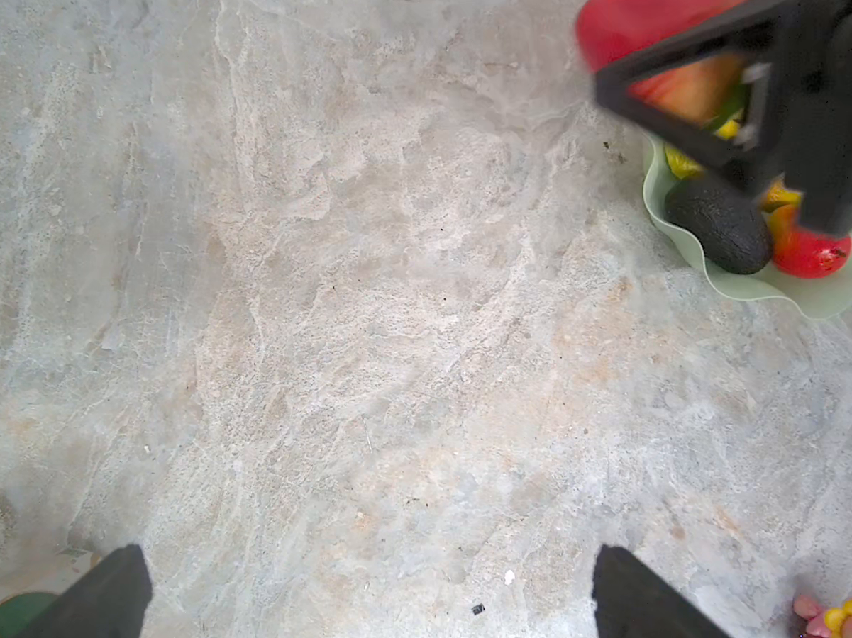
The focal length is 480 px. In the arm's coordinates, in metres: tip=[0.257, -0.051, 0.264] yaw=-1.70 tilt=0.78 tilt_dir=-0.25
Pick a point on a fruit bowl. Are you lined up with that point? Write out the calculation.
Fruit bowl: at (820, 297)
Where the gripper would land if lowered straight down: (328, 484)
Offset right in the picture ≈ 0.380 m
Offset up in the picture ≈ 0.124 m
Picture right, in the arm's axes = (cos(yaw), sin(yaw)) = (cos(-1.70), sin(-1.70)) = (-0.129, -0.992)
Picture up, in the arm's axes = (-sin(yaw), cos(yaw)) = (0.992, -0.129)
Move = offset right × picture right + offset up × picture up = 0.380 × (-0.129, -0.992) + 0.124 × (0.992, -0.129) = (0.074, -0.393) m
Target = tip + move = (0.257, -0.051) + (0.074, -0.393) = (0.331, -0.444) m
Length of the move = √(0.074² + (-0.393)²) = 0.400 m
Lined up (within 0.02 m)? 0.400 ≥ 0.02, so no
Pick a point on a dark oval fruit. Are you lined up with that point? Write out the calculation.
Dark oval fruit: at (706, 208)
Where the gripper would land if lowered straight down: (328, 484)
Offset right in the picture ≈ 0.313 m
Offset up in the picture ≈ 0.199 m
Picture right, in the arm's axes = (cos(yaw), sin(yaw)) = (cos(-1.70), sin(-1.70)) = (-0.129, -0.992)
Picture up, in the arm's axes = (-sin(yaw), cos(yaw)) = (0.992, -0.129)
Move = offset right × picture right + offset up × picture up = 0.313 × (-0.129, -0.992) + 0.199 × (0.992, -0.129) = (0.157, -0.336) m
Target = tip + move = (0.257, -0.051) + (0.157, -0.336) = (0.414, -0.387) m
Length of the move = √(0.157² + (-0.336)²) = 0.371 m
Lined up (within 0.02 m)? 0.371 ≥ 0.02, so no
